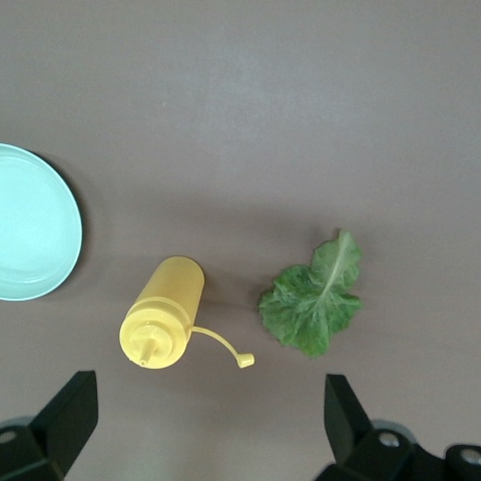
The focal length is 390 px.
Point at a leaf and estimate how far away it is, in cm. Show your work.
Pixel: (308, 306)
Edges: (277, 338), (360, 255)
Size in pixels = √((360 - 277)² + (338 - 255)²) = 117 px
Physical size ≈ 15.2 cm
Distance = focal length × physical size / size in pixels = 390 × 15.2 / 117 = 50.7 cm
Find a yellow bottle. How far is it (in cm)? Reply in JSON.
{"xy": [158, 326], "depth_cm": 34.2}
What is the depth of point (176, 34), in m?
0.439
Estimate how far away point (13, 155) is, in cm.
46.7
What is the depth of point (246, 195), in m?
0.480
